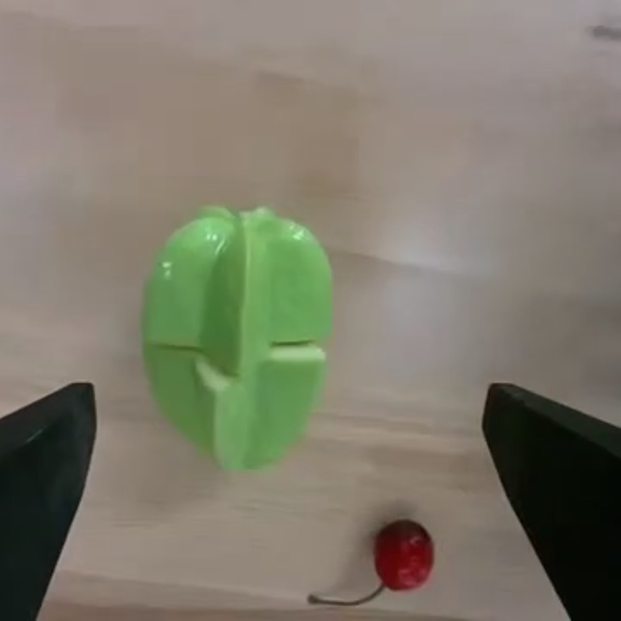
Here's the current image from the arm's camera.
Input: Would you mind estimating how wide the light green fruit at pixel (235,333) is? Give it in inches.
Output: 1.8 in
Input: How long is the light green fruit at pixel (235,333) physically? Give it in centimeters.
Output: 7.0 cm
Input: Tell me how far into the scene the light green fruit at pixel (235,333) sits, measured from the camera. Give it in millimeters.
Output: 136 mm
